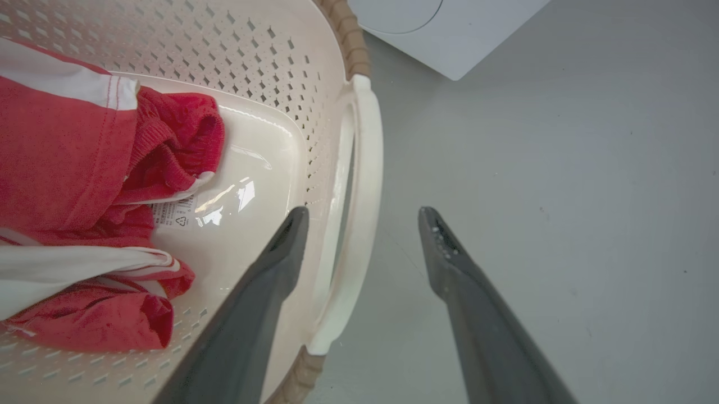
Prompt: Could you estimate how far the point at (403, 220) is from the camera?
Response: 28.5 cm

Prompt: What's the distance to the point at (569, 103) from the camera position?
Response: 33.9 cm

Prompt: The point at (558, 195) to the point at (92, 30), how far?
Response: 46.7 cm

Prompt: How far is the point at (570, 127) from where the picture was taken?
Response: 33.6 cm

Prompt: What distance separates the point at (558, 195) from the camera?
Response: 32.2 cm

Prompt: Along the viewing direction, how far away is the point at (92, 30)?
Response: 19.6 cm

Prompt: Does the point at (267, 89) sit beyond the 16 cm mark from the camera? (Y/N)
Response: Y

